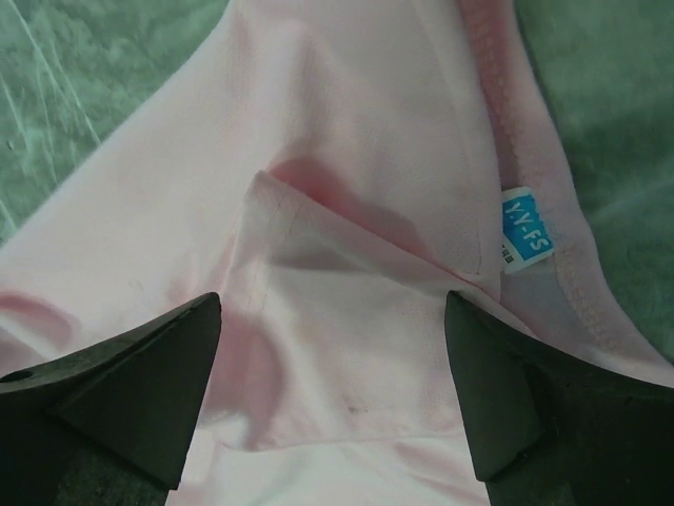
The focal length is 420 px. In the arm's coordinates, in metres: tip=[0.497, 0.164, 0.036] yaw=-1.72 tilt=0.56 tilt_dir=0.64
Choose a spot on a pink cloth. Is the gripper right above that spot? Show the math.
Pink cloth: at (312, 176)
Going straight down, the gripper lands at: (336, 295)
Offset right in the image ≈ -0.011 m
Offset up in the image ≈ 0.042 m
Image right, in the arm's axes = (cos(yaw), sin(yaw)) = (cos(-1.72), sin(-1.72)) = (-0.149, -0.989)
Image up, in the arm's axes = (-sin(yaw), cos(yaw)) = (0.989, -0.149)
Move = offset right × image right + offset up × image up = -0.011 × (-0.149, -0.989) + 0.042 × (0.989, -0.149) = (0.043, 0.005) m
New position = tip + move = (0.497, 0.164) + (0.043, 0.005) = (0.540, 0.169) m
Distance to move = √(0.043² + 0.005²) = 0.043 m
Lined up (within 0.02 m)? 0.043 ≥ 0.02, so no
